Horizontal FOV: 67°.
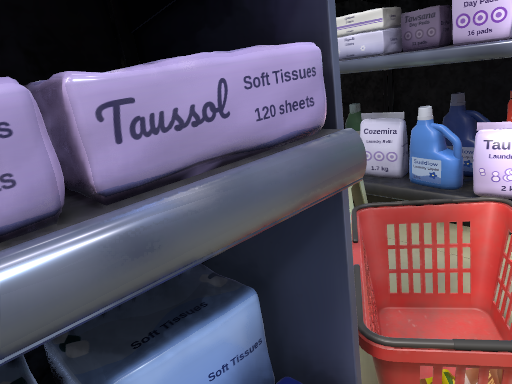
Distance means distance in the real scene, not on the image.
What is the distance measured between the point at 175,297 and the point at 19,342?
0.904 ft

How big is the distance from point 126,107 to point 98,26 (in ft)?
1.214

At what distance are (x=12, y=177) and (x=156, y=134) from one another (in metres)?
0.071

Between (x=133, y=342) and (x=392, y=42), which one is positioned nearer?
(x=133, y=342)

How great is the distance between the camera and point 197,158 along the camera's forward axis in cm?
22.7

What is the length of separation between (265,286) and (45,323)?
0.333 metres

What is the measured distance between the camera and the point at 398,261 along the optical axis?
32.25 inches

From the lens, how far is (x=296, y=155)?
0.255 meters

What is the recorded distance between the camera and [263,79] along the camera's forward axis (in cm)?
24.8

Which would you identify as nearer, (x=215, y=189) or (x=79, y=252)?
(x=79, y=252)

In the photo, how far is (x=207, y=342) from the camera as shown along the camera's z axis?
37.8cm

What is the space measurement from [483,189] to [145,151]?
1122 millimetres

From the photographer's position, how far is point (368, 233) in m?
0.816

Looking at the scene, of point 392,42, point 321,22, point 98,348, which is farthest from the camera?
point 392,42

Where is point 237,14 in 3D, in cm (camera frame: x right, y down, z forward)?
(-1.7, -16.6, 36.1)

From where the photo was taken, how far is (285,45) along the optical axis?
0.261m

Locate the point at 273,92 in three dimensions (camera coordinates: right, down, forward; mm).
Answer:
(12, -66, 255)

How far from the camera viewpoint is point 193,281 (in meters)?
0.452

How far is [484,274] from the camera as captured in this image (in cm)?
78.1

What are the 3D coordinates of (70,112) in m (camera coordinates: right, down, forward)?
(-0.086, -0.037, 0.179)

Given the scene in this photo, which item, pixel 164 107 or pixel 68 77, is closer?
pixel 68 77

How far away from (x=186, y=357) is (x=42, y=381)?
0.277 meters

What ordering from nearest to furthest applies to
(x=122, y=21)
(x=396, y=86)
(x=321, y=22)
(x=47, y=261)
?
(x=47, y=261) → (x=321, y=22) → (x=122, y=21) → (x=396, y=86)
